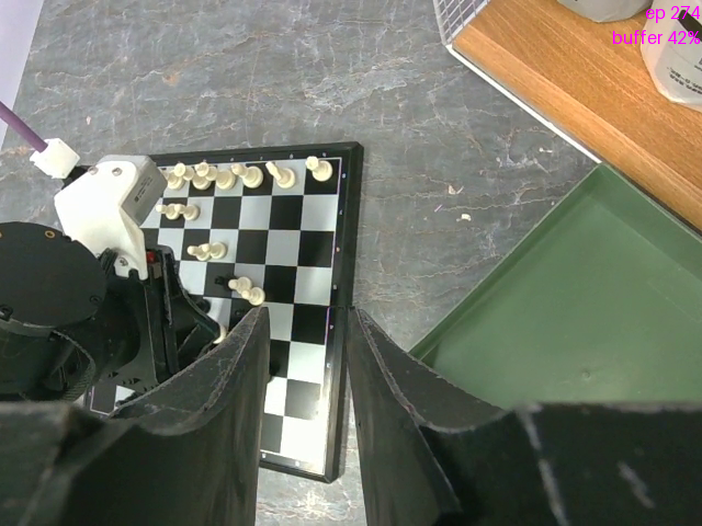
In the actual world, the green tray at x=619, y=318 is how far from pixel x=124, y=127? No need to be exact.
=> 0.52 m
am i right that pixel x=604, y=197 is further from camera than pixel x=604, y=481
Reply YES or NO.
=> YES
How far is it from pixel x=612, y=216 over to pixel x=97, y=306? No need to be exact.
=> 0.34 m
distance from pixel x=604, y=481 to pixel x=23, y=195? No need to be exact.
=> 0.69 m
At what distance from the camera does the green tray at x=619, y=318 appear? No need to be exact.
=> 0.34 m
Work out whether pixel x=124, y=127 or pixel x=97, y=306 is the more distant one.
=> pixel x=124, y=127
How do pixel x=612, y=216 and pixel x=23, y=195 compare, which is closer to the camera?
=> pixel x=612, y=216
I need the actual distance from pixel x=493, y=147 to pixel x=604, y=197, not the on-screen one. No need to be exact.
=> 0.09 m
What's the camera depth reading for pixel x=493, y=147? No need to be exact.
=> 0.39 m
